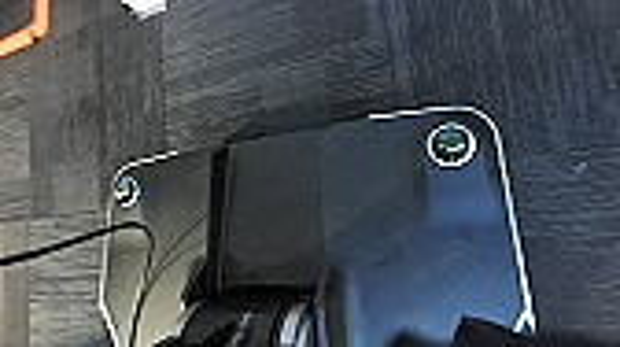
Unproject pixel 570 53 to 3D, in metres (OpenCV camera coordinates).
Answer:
(0.498, -0.228, 0.591)

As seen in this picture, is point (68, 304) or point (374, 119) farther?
point (68, 304)

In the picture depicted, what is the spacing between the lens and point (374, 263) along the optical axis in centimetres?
40.9

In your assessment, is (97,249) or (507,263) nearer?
(507,263)

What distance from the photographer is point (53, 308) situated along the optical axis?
3.397 feet

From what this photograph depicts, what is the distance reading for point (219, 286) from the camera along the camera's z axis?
19.86 inches

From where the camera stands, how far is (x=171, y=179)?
0.562 meters

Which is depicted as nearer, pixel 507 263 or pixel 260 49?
pixel 507 263

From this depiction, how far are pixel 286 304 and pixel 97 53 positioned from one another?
1060 millimetres

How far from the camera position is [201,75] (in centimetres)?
88.4

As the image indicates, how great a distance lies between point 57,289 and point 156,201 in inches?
30.92

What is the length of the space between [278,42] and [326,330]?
672 mm

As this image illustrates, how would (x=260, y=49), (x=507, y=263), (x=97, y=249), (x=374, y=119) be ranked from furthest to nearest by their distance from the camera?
(x=97, y=249)
(x=260, y=49)
(x=374, y=119)
(x=507, y=263)

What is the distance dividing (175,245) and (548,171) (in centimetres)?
67.7

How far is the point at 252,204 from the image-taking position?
20.93 inches

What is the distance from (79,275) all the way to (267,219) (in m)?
0.847

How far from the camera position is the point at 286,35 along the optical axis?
0.802m

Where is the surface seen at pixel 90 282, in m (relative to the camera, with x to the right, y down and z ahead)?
(-0.650, 0.327, 0.988)

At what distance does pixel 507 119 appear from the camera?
61.9cm

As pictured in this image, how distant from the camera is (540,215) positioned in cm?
58.9

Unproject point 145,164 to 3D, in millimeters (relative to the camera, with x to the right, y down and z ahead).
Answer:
(-284, -22, 589)

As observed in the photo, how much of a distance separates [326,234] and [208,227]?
0.652ft

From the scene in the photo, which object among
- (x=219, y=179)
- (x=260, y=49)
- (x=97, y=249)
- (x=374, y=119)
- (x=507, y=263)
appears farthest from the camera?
(x=97, y=249)
